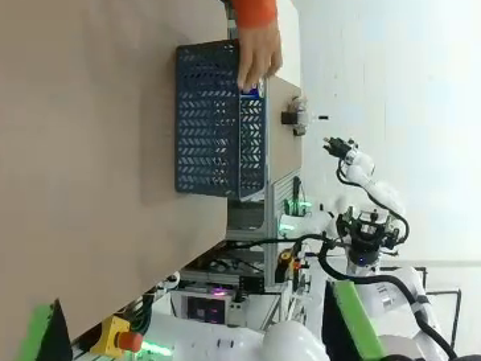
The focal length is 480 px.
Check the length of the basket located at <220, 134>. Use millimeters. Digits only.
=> 274
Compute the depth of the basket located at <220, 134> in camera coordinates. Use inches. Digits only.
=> 32.8
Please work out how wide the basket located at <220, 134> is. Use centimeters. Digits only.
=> 16.4
